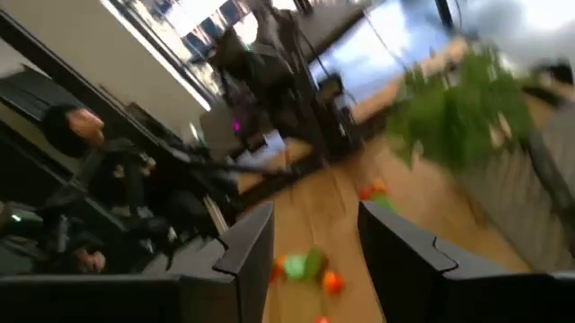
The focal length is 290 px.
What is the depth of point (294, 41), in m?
0.680
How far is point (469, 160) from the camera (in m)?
0.358
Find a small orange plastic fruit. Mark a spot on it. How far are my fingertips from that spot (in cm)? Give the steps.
Where the fingertips would meet: pixel (321, 211), depth ≈ 10.9 cm
Small orange plastic fruit: pixel (332, 283), depth ≈ 49.7 cm
Forward = object depth - fingertip depth = 49.7 - 10.9 = 38.8 cm
Right of the fingertips ≈ 5.7 cm
Down from the fingertips ≈ 19.1 cm
Straight-line distance = √(forward² + right² + down²) = √(38.8² + 5.7² + 19.1²) = 43.6 cm
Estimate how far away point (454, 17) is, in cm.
238.4
